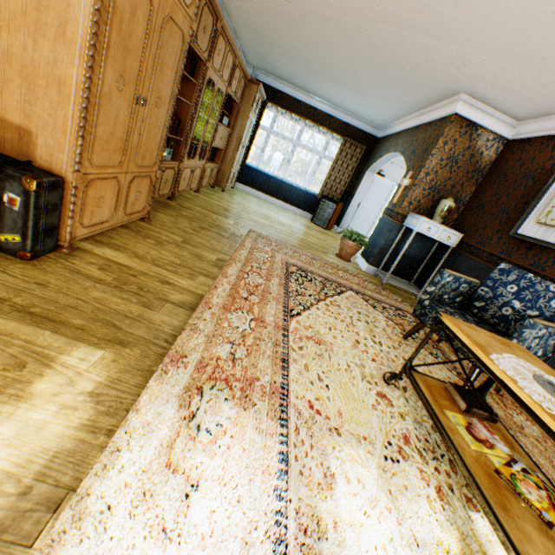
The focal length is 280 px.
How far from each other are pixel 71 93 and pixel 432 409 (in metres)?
2.96

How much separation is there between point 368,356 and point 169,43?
323 centimetres

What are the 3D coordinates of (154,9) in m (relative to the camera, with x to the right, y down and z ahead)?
(-0.90, -1.97, 2.04)

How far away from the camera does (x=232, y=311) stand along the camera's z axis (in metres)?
2.23

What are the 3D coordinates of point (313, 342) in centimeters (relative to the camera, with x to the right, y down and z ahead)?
(30, 54, 230)

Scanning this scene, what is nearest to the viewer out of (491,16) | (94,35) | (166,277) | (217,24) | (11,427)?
(11,427)

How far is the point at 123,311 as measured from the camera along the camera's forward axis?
1790 millimetres

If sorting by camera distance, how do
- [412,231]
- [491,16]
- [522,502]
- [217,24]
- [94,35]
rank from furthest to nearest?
[412,231] → [217,24] → [491,16] → [94,35] → [522,502]

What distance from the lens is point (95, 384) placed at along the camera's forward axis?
1287 millimetres

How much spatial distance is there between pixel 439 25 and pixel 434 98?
77.7 inches

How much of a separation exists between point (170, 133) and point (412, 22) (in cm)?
327

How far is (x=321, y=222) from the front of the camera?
8586 mm

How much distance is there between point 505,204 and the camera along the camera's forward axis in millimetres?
4172

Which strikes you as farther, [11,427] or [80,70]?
[80,70]

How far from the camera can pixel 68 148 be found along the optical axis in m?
1.83

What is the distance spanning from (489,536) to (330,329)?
5.23ft

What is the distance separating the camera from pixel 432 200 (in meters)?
5.04

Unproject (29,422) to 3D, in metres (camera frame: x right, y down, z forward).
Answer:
(-0.94, 0.55, 1.05)

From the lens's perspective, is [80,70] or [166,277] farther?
[166,277]

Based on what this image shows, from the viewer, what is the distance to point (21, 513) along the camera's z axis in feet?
2.75

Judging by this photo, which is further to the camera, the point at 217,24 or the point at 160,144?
the point at 217,24

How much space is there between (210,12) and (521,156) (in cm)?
482

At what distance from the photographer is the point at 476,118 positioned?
4465 mm
